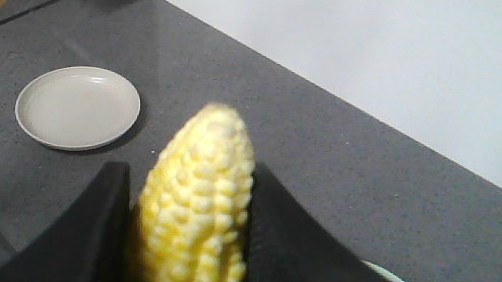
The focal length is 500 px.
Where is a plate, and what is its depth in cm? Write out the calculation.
Pixel: (75, 108)
Edge pixels: (15, 108), (139, 108)
Span in the image = 139 - 15 = 124 px
Real span ≈ 18.9 cm
Depth = focal length * real span / span in the image = 500 * 18.9 / 124 = 76.2 cm
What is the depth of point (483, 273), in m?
0.626
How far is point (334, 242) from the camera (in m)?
0.080
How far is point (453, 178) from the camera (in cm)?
74.5
